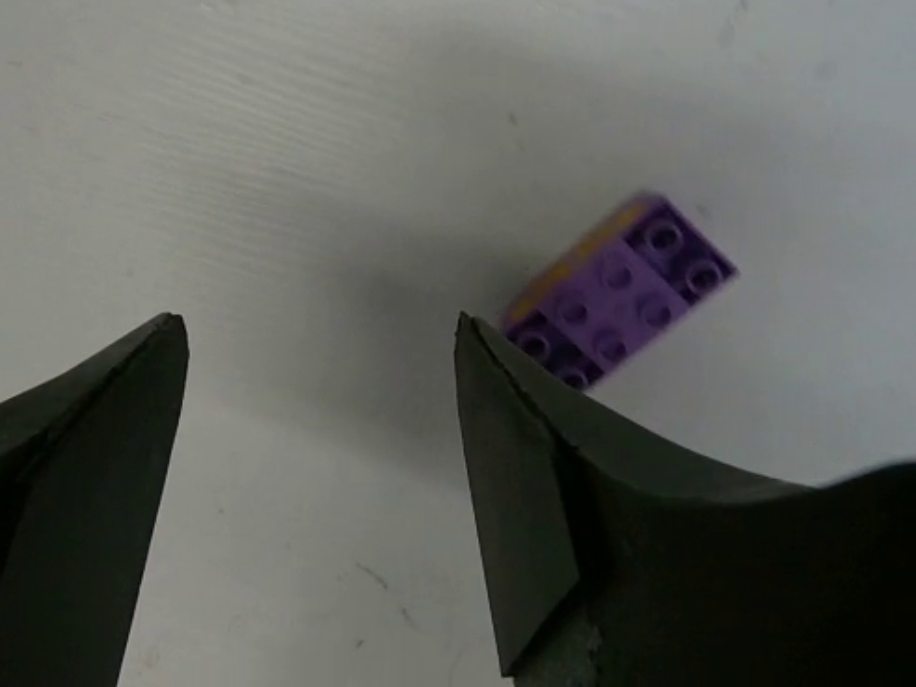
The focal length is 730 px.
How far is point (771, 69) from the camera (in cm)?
19.9
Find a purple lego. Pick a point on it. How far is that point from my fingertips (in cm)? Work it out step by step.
Where the fingertips would meet: at (319, 332), depth ≈ 14.9 cm
Purple lego: at (645, 267), depth ≈ 20.3 cm
Ahead = object depth - fingertip depth = 20.3 - 14.9 = 5.4 cm
Right of the fingertips ≈ 8.9 cm
Down from the fingertips ≈ -1.2 cm
Total distance = sqrt(ahead^2 + right^2 + down^2) = sqrt(5.4^2 + 8.9^2 + (-1.2)^2) = 10.5 cm
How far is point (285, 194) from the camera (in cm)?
23.6
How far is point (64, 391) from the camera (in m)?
0.10
